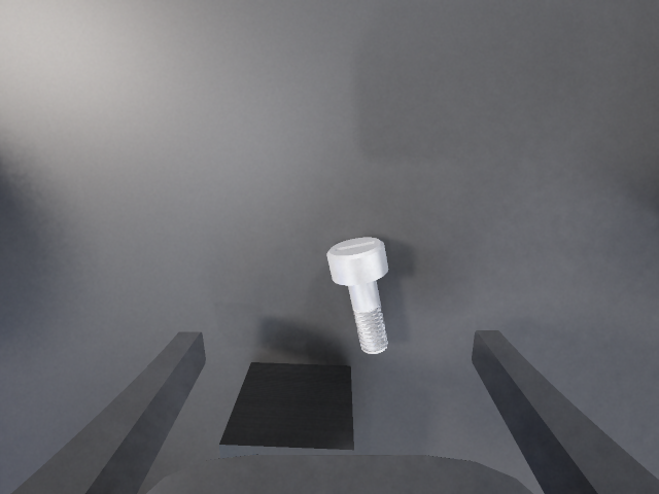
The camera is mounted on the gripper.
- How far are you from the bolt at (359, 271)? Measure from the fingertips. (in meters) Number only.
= 0.026
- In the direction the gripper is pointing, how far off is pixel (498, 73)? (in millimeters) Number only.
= 21
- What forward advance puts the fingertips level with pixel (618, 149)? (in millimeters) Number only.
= 21
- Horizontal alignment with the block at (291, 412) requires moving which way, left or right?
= left
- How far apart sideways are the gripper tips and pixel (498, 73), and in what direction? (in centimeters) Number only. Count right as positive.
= +4.8
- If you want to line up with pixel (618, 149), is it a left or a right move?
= right
